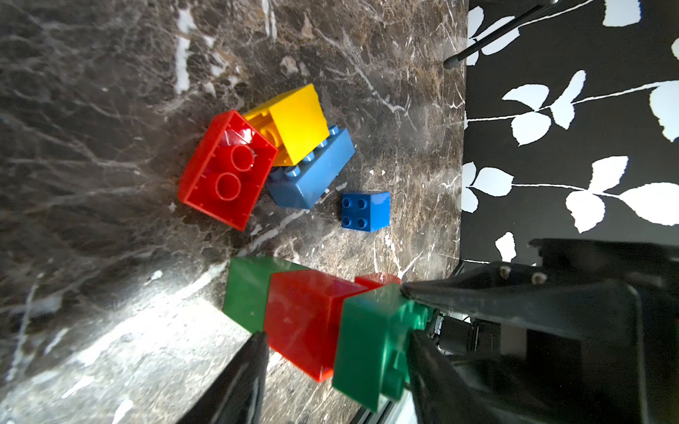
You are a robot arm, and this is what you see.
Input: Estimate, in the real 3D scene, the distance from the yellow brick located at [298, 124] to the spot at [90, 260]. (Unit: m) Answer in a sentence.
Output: The Euclidean distance from the yellow brick located at [298, 124] to the spot at [90, 260] measures 0.110 meters.
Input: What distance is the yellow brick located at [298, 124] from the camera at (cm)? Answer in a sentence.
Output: The range from the camera to the yellow brick located at [298, 124] is 13.8 centimeters.
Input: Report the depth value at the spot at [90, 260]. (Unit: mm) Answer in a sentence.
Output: The estimated depth of the spot at [90, 260] from the camera is 96 millimeters.
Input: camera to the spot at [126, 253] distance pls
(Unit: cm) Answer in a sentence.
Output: The spot at [126, 253] is at a depth of 10.5 centimeters.
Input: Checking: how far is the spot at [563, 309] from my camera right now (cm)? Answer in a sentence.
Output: The distance between the lens and the spot at [563, 309] is 9.2 centimeters.
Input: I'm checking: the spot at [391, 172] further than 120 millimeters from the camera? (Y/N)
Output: Y
